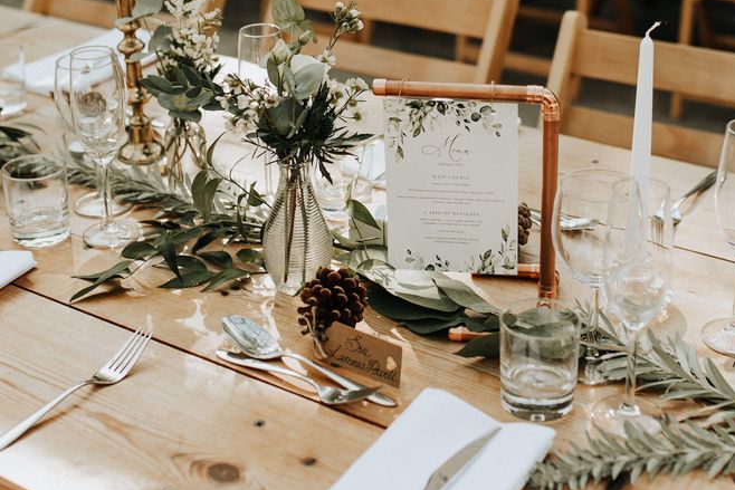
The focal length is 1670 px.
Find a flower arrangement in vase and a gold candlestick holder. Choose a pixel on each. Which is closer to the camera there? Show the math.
Flower arrangement in vase: at (298, 136), depth ≈ 147.3 cm
Gold candlestick holder: at (133, 74), depth ≈ 177.5 cm
Depths: 147.3 < 177.5
Closer to the camera: flower arrangement in vase
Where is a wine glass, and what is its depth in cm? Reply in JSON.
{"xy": [635, 288], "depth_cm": 133.5}
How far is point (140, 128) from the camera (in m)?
1.783
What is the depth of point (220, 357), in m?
1.461
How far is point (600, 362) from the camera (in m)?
1.443
